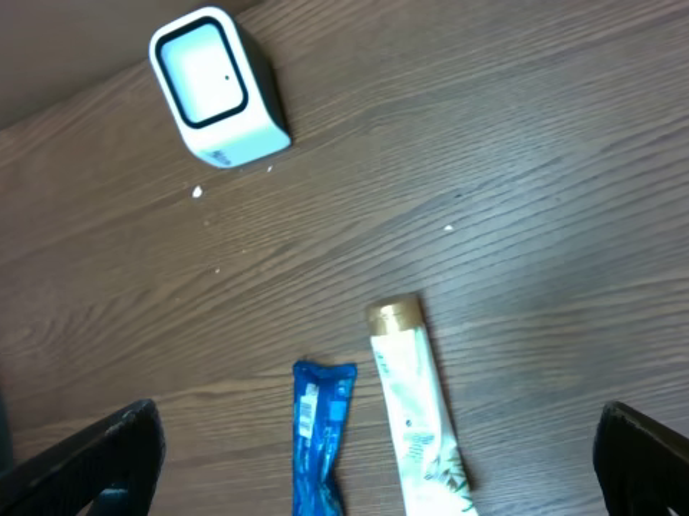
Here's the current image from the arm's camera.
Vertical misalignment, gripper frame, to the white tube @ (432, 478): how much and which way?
It's 10.2 inches down.
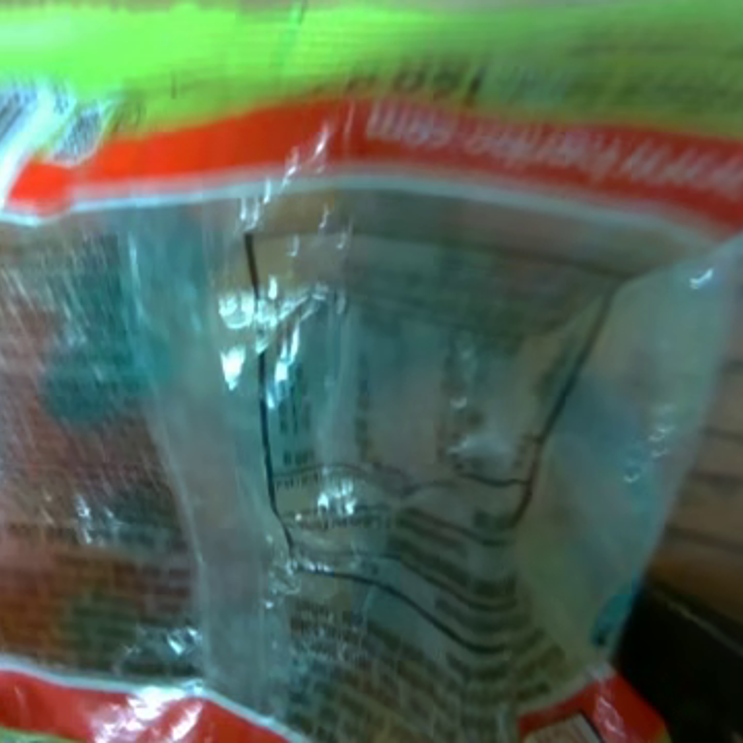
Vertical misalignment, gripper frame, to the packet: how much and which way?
It's 1.9 inches up.
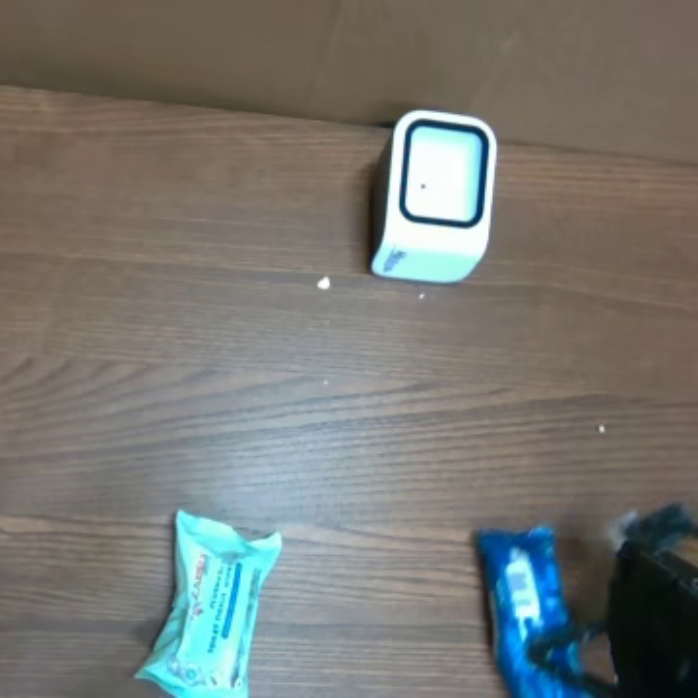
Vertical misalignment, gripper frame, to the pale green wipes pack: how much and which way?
It's 11.8 inches down.
